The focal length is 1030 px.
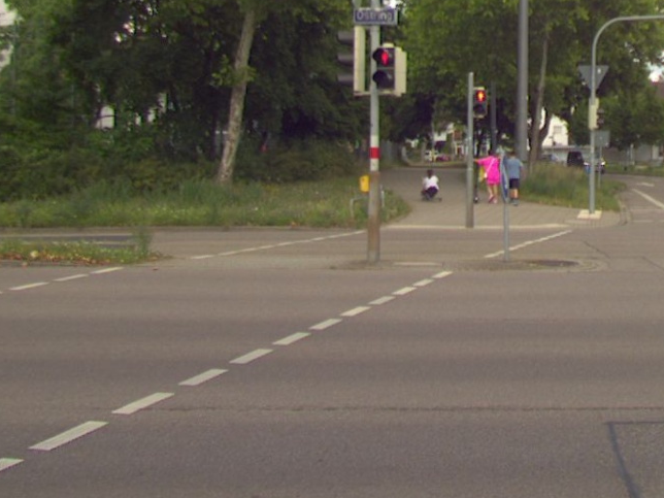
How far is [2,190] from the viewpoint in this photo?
29.2m

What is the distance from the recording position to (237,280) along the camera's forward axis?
12105mm

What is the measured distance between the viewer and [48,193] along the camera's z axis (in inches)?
1164

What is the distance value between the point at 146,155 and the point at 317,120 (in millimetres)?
8827

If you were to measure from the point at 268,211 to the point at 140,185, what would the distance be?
333 inches

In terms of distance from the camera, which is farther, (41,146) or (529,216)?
(41,146)

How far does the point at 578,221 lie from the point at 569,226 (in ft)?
7.02

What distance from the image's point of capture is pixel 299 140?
4225 centimetres

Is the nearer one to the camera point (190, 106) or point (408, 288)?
point (408, 288)

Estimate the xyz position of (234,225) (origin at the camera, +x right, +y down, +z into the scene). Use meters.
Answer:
(-1.94, -0.52, 22.06)

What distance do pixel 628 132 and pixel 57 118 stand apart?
2007 inches

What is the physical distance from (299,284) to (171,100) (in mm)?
26485

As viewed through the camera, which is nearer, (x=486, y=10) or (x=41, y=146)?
(x=41, y=146)

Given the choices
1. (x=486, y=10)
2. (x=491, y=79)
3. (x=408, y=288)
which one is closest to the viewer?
(x=408, y=288)

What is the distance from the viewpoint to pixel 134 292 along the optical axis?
11320mm

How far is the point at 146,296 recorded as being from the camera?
35.7 ft

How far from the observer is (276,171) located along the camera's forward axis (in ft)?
116

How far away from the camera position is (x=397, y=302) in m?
10.2

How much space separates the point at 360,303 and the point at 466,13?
2835 centimetres

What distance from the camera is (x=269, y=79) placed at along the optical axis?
34071 mm

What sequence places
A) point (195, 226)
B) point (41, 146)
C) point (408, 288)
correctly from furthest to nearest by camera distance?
point (41, 146) → point (195, 226) → point (408, 288)

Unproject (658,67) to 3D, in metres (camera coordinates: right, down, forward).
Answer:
(21.19, -11.36, 63.98)

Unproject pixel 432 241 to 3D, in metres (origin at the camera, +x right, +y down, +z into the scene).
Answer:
(1.85, -0.13, 18.68)
